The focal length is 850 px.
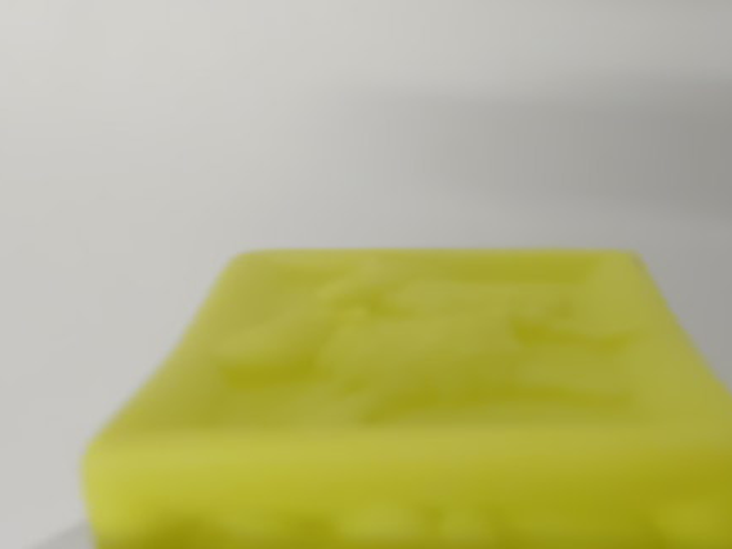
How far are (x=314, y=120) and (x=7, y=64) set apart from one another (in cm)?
12.8

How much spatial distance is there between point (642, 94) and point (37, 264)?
27.3 centimetres

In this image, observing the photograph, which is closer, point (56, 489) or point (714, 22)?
point (714, 22)

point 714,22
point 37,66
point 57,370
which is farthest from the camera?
point 57,370

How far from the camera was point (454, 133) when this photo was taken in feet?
1.172

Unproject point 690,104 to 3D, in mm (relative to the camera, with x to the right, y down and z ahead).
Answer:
(136, -71, 345)

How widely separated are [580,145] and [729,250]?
0.270 feet

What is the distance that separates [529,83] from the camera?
34.8 centimetres

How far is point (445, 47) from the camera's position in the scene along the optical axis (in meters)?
0.347

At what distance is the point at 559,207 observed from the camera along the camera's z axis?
0.363m

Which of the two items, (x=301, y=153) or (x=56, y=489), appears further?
(x=56, y=489)

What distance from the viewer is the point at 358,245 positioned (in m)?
0.375

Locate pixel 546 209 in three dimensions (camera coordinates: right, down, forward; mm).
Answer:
(78, -28, 364)

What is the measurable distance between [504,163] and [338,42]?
3.39 inches

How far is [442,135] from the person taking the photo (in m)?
0.358

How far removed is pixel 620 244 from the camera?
1.201 ft

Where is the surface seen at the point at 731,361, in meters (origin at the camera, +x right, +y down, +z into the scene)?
(0.166, 0.040, 0.379)

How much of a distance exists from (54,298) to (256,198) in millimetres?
103

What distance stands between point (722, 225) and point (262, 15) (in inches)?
8.46

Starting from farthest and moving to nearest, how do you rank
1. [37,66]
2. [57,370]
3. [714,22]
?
[57,370]
[37,66]
[714,22]

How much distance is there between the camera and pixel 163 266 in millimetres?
387

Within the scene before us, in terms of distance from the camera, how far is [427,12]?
34.3 centimetres

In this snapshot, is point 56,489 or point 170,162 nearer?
point 170,162
